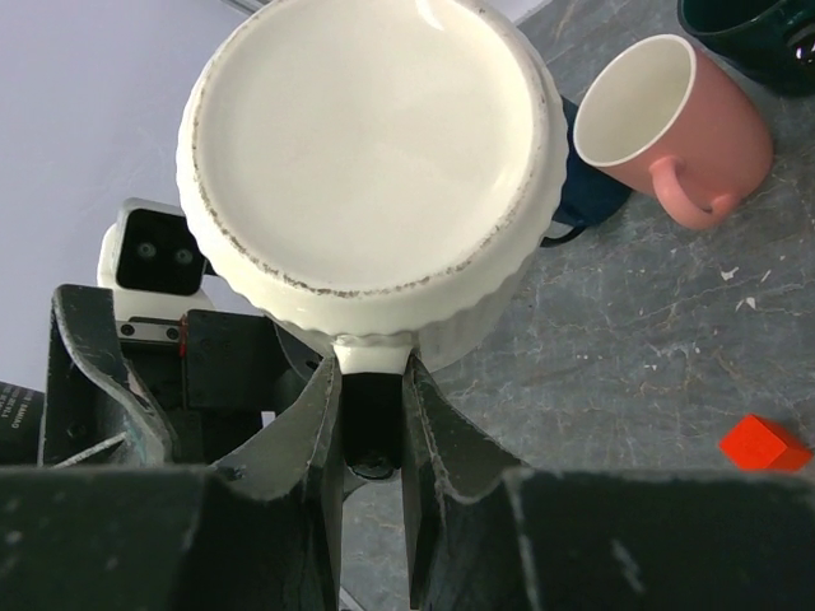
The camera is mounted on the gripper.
| the mug at [670, 127] tip-to-tip length | 12.0cm |
| the mug at [670, 127] depth from viewpoint | 29.4cm |
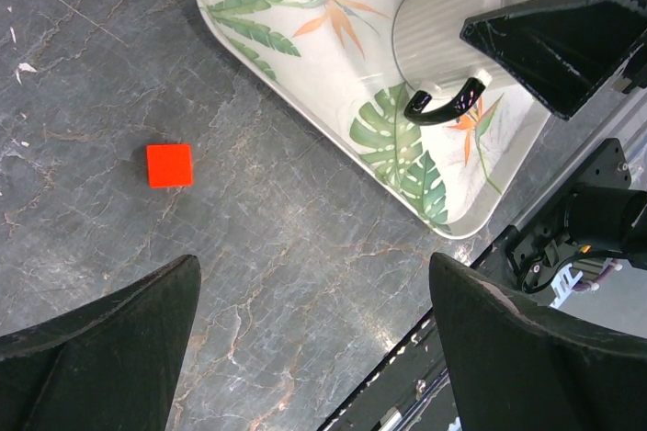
| the red square at [169, 157] depth from viewpoint | 23.4cm |
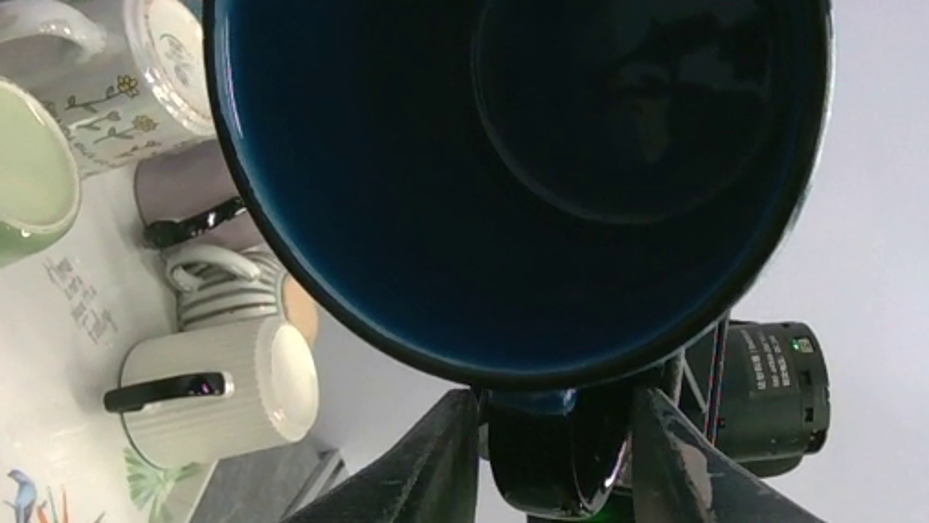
| the dark blue mug at [518, 37] depth from viewpoint | 16.1cm |
